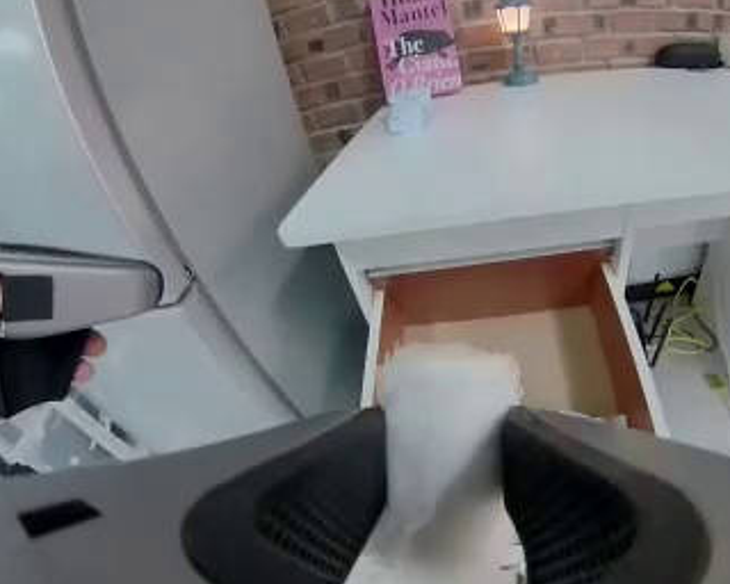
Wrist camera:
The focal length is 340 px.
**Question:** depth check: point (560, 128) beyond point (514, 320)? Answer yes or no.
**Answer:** no

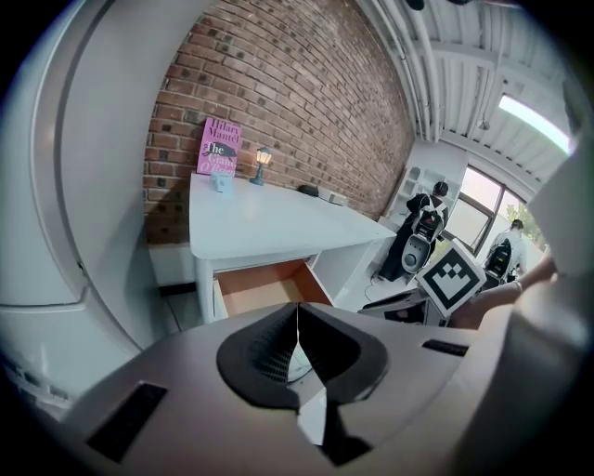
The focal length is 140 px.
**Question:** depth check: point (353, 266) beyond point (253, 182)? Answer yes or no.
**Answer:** yes

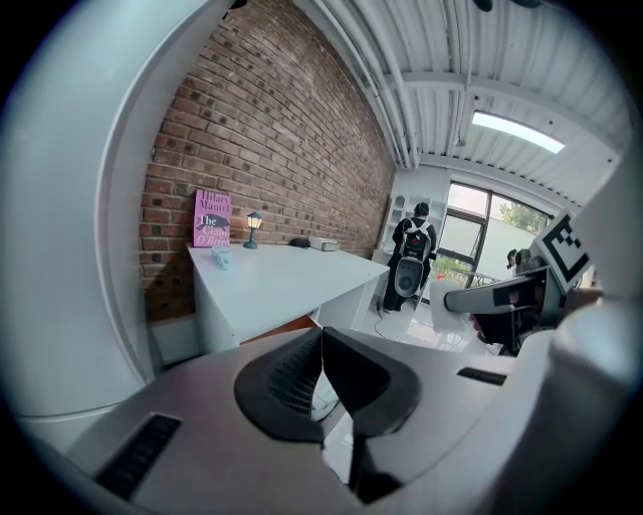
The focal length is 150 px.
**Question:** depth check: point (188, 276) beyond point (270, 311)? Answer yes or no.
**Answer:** yes

